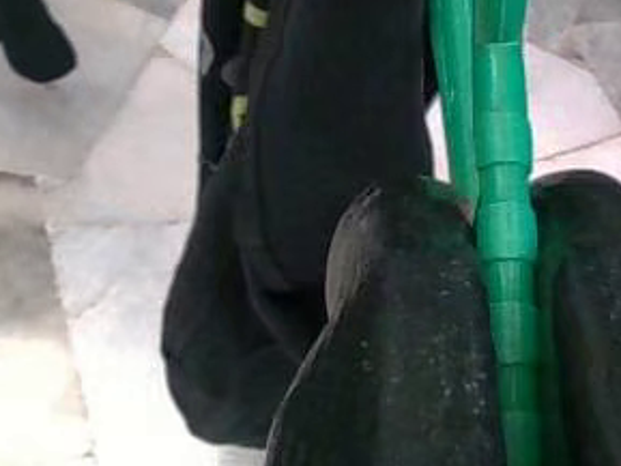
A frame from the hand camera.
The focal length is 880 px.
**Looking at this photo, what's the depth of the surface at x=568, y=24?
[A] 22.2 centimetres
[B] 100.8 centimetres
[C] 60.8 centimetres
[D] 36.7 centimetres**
[B]

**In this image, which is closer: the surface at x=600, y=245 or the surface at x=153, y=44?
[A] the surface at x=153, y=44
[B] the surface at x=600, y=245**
[B]

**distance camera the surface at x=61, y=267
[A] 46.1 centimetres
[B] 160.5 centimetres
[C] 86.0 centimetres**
[C]

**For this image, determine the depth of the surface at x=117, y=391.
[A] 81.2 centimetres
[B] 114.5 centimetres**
[A]

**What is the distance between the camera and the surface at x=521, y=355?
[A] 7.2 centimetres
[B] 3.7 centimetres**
[A]

